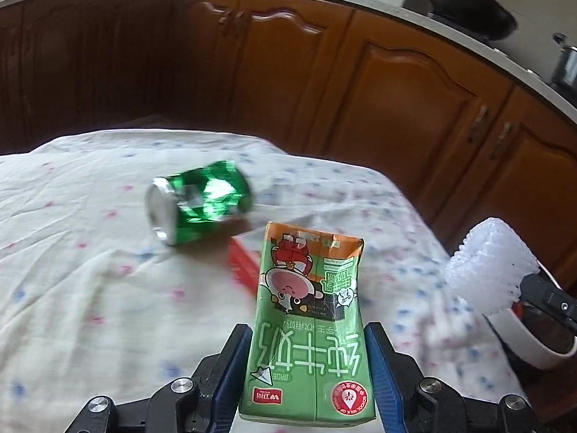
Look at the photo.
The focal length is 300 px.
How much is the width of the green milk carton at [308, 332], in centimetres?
I'd say 4cm.
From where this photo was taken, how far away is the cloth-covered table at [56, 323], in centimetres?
Close to 13cm.
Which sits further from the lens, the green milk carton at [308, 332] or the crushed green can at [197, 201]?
The farther one is the crushed green can.
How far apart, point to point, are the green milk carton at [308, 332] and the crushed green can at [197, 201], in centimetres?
roughly 15cm
